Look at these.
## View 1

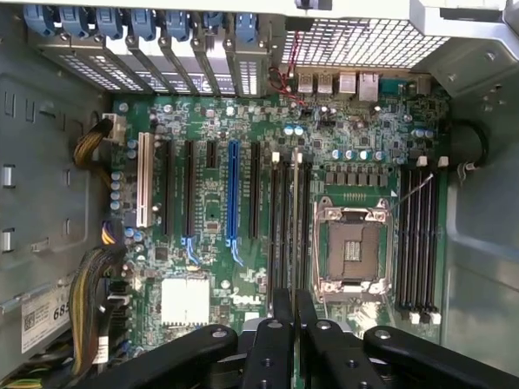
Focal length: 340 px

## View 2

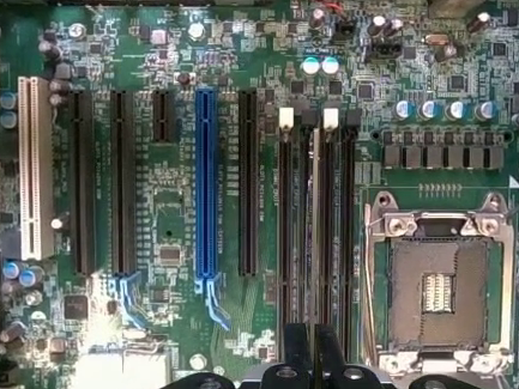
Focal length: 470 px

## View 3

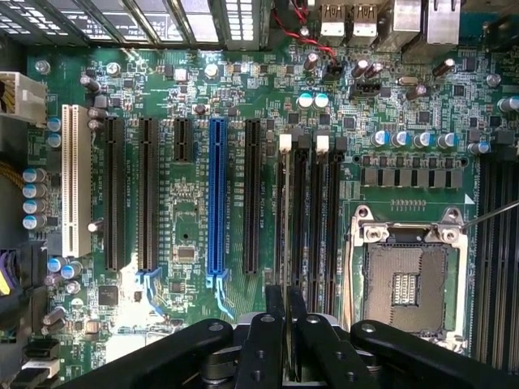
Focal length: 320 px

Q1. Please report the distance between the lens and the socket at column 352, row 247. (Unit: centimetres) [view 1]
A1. Roughly 32.7 cm

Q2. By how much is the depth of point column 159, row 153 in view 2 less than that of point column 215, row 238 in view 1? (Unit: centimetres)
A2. 9.2 cm

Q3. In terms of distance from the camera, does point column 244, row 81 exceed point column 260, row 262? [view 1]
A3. No

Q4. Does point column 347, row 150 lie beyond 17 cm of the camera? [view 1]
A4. Yes

